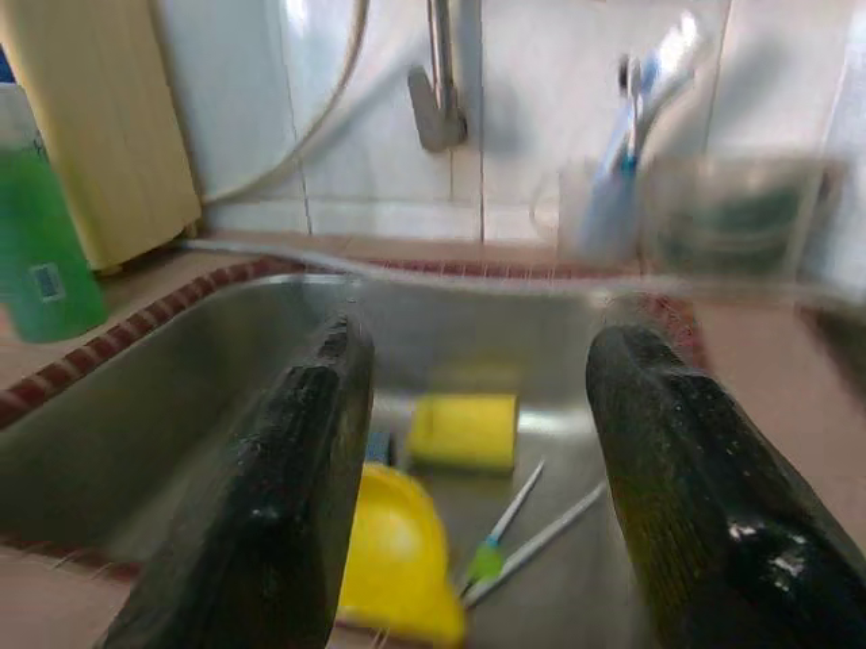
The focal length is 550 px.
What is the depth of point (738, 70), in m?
0.432
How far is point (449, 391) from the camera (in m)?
0.515
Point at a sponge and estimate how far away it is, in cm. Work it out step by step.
Location: (462, 431)
Endpoints: (411, 428), (514, 434)
Size in pixels = √((514 - 411)² + (434 - 428)²) = 103 px
Physical size ≈ 9.1 cm
Depth = focal length · physical size / size in pixels = 550 · 9.1 / 103 = 48.6 cm
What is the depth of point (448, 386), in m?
0.514
